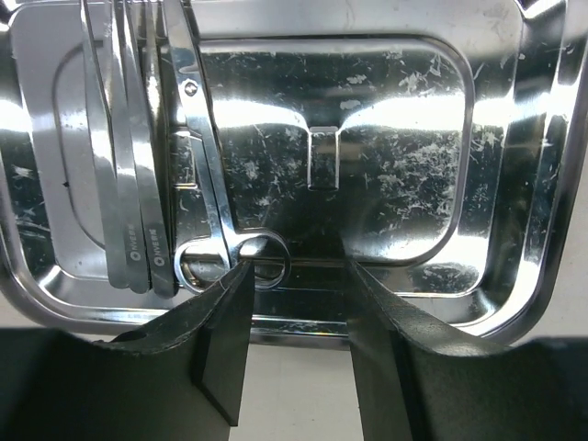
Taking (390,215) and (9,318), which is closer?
(390,215)

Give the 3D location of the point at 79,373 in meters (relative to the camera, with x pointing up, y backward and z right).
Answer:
(-0.016, -0.039, -0.024)

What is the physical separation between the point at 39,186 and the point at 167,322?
12.5 centimetres

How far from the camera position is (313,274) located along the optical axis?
0.530 ft

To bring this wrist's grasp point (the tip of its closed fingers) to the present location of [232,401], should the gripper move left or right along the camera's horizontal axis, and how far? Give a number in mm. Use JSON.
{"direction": "left", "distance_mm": 18}

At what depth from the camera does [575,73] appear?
0.13 m

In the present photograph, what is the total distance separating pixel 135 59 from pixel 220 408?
0.13 m

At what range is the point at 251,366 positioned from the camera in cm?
18.0

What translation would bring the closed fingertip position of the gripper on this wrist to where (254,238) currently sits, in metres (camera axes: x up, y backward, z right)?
(0.013, -0.010, -0.019)

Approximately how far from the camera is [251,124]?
146mm

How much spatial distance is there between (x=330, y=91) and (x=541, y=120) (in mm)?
80

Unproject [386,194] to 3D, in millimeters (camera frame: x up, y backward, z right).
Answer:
(13, -149, 35)

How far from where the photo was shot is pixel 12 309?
183 mm

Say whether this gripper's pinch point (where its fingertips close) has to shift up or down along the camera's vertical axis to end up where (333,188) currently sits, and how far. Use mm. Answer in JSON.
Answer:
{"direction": "up", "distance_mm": 33}

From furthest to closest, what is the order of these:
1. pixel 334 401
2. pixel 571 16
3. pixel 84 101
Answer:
pixel 334 401
pixel 84 101
pixel 571 16

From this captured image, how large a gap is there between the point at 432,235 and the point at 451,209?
0.01 metres

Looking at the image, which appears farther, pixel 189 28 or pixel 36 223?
pixel 36 223

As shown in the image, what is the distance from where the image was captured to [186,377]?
0.208 feet

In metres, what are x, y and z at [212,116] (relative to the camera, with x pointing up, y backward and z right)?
(0.045, -0.146, -0.036)

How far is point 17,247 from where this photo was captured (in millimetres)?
170

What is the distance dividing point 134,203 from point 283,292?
7.7 cm

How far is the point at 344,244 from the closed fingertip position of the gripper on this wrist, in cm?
2.3

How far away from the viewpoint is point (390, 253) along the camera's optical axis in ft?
0.51

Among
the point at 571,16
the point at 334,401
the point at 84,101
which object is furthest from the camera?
the point at 334,401

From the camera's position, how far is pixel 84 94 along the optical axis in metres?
0.15

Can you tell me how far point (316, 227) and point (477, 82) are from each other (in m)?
0.08

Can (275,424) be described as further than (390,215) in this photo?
Yes
